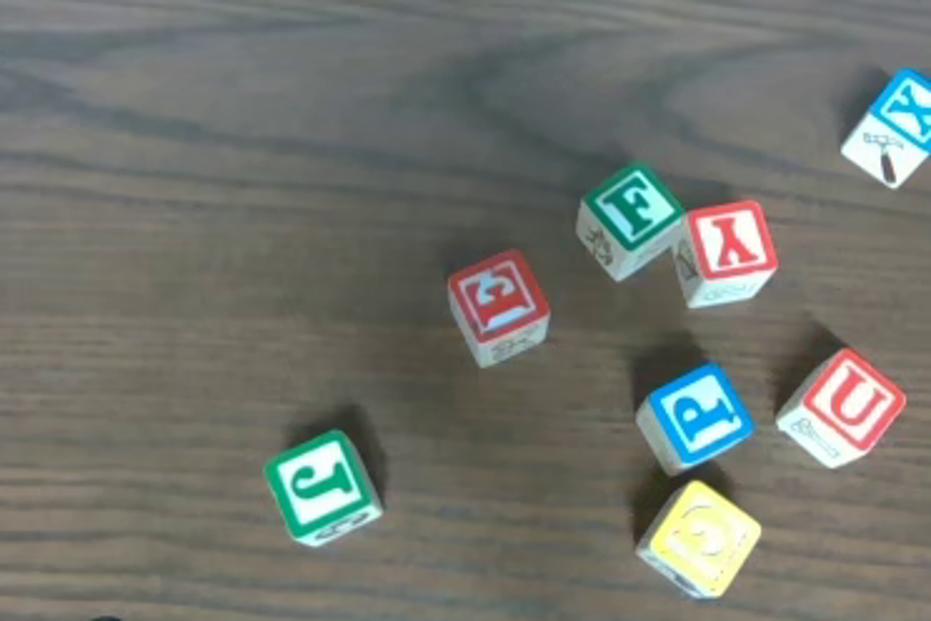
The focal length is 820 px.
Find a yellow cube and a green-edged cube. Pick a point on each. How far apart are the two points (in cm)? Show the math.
Yellow cube: at (702, 539), depth ≈ 28.3 cm
Green-edged cube: at (316, 477), depth ≈ 28.4 cm
Gap in the image plane ≈ 13.6 cm
Depth gap = 28.4 - 28.3 = 0.1 cm
Distance = √(gap in the image plane² + depth gap²) = √(13.6² + 0.1²) = 13.6 cm
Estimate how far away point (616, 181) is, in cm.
31.9
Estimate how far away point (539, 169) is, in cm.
35.4
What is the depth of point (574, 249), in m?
0.344
